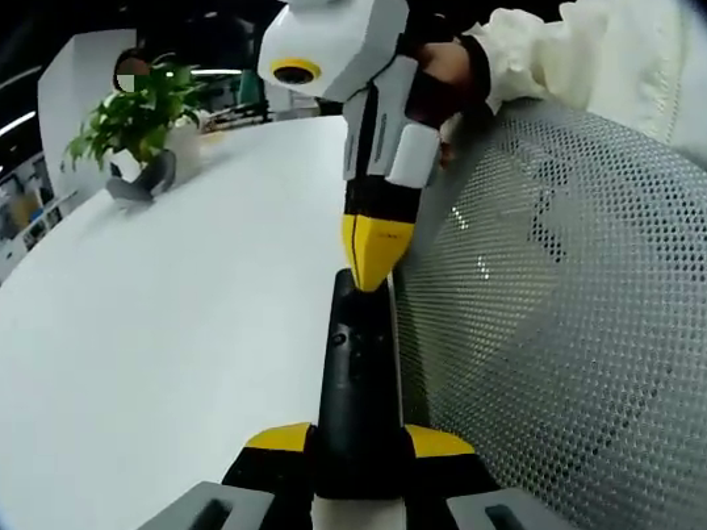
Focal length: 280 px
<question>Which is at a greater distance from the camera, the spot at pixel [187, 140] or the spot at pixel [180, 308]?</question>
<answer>spot at pixel [187, 140]</answer>
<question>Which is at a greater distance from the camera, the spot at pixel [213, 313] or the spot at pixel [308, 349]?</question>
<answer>spot at pixel [213, 313]</answer>
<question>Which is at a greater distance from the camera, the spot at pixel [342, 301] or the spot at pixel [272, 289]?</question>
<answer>spot at pixel [272, 289]</answer>
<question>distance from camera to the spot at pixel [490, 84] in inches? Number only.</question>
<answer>5.3</answer>
